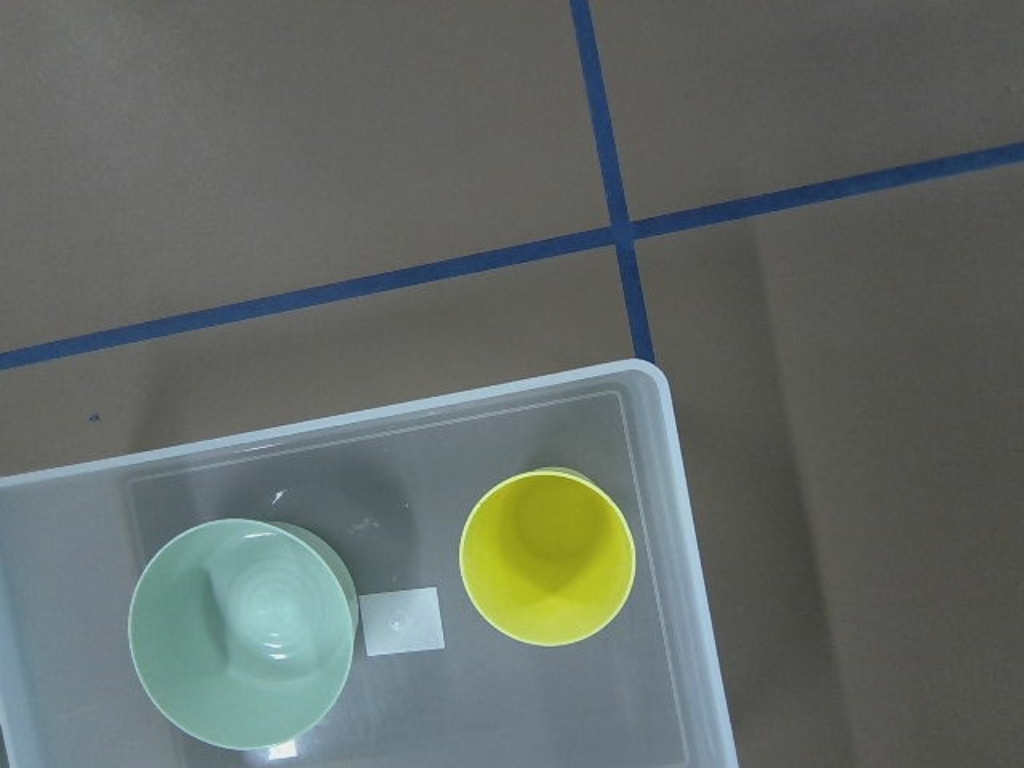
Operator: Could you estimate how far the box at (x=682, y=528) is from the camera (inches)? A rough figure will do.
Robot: Around 12 inches.
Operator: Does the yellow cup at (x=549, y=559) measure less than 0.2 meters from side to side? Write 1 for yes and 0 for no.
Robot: 1
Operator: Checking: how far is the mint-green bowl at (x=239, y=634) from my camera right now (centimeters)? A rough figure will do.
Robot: Roughly 43 centimeters from the viewpoint.
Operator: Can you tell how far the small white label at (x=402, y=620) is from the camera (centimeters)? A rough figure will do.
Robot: 42 centimeters.
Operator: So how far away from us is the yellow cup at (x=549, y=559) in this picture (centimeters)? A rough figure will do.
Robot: Estimated at 40 centimeters.
